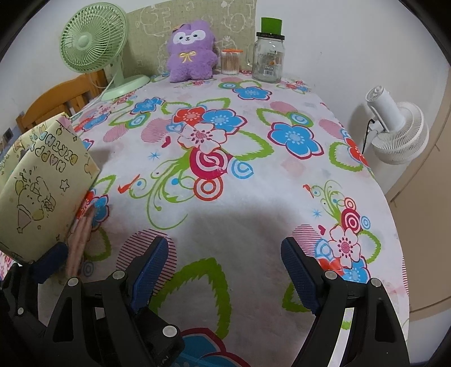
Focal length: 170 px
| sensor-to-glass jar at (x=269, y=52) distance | 0.31 metres |
